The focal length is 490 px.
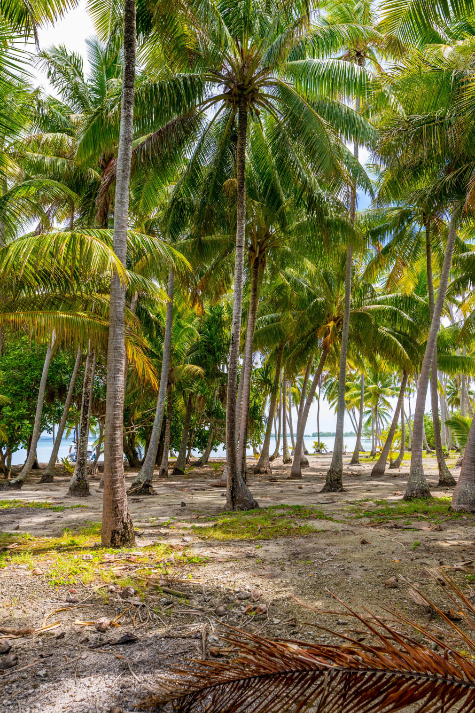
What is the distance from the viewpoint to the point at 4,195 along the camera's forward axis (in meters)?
8.16

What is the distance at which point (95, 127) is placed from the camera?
9303 millimetres

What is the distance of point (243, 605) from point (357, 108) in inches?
553

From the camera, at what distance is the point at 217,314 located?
67.7 ft

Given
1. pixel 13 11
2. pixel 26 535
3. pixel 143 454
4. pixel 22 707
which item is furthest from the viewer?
pixel 143 454

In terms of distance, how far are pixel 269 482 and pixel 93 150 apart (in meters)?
12.6

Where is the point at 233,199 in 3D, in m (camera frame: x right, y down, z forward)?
(-0.09, -4.11, 12.46)

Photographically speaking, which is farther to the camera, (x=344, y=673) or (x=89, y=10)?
(x=89, y=10)

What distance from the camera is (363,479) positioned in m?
19.5

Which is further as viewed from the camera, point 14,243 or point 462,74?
point 462,74

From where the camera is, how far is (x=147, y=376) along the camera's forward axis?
10.1 m

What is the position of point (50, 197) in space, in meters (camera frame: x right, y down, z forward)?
(-4.72, -4.03, 12.12)

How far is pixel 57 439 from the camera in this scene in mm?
19448

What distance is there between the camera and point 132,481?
667 inches

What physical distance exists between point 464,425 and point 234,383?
7.31 metres

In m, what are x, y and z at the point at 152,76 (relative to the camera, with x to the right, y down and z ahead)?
(-1.74, -5.75, 9.63)

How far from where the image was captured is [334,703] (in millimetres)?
1417

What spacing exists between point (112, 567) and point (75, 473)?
8.69 meters

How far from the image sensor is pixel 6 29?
6988 mm

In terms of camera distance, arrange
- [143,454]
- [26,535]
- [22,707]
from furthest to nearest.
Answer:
1. [143,454]
2. [26,535]
3. [22,707]

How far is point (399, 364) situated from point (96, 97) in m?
13.9

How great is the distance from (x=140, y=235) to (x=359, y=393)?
33.6 m

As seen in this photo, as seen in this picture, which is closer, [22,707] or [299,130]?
[22,707]
